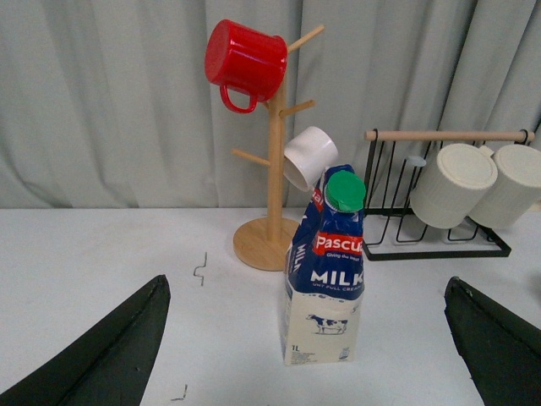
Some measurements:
i wonder if the green cap at x=347, y=189 is wider than 0.04m
[A] No
[B] Yes
A
Determine the physical width of the cup at x=245, y=58.
[A] 0.31m
[B] 0.16m
[C] 0.09m
[D] 0.58m
C
Which one's further back, the green cap at x=347, y=189 or the cup at x=245, y=58?
[A] the cup
[B] the green cap
A
